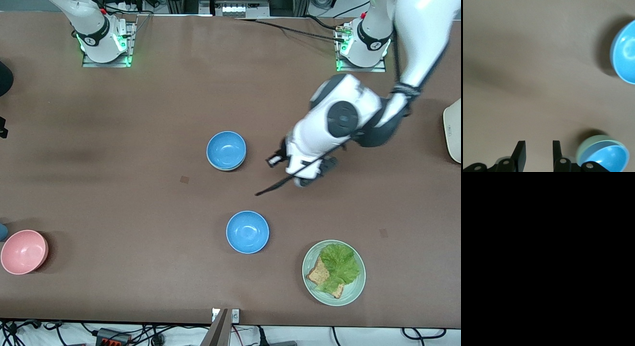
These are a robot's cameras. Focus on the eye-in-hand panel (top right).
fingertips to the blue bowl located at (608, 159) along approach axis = 24.0 centimeters
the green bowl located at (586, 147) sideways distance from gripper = right: 10.4 centimeters
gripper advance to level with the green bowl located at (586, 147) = 20.8 centimeters
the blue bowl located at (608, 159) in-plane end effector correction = right: 17.1 centimeters; down: 14.4 centimeters
